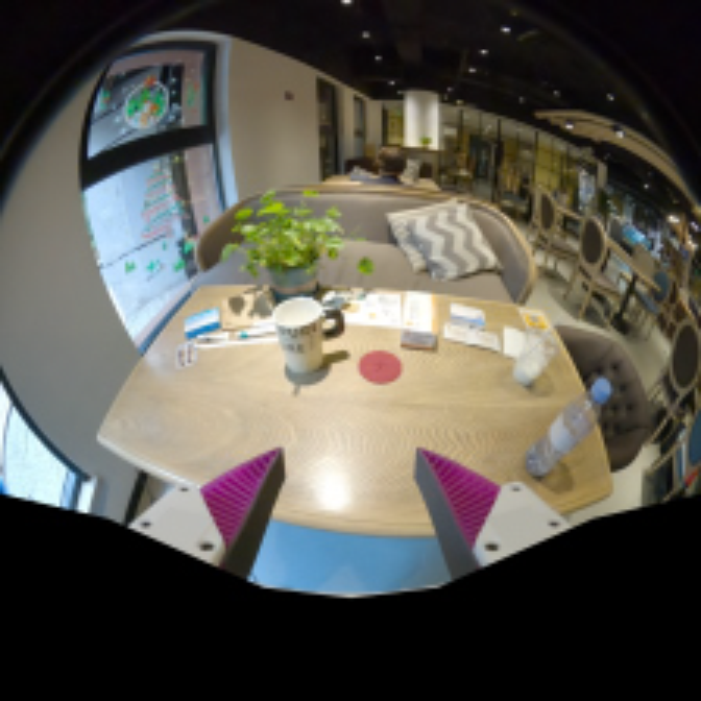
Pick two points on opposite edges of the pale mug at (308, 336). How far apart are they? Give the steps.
Physical size ≈ 14.0 cm
Edges: (308, 298), (308, 370)
Size in pixels = 370 − 298 = 72 px
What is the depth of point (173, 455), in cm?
39.9
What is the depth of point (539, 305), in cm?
206.0
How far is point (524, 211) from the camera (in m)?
4.352
